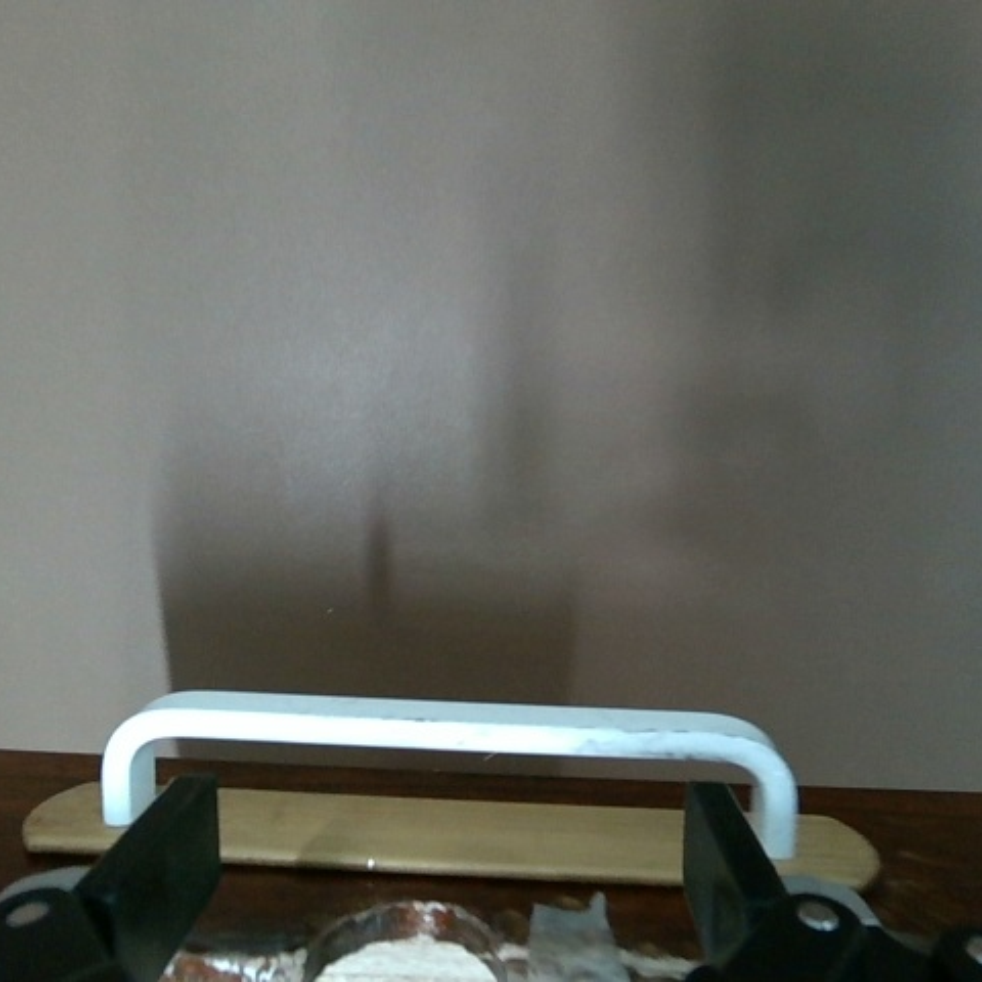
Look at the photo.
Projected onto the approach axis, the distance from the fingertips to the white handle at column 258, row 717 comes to 2.1 cm.
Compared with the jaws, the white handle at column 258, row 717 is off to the left.
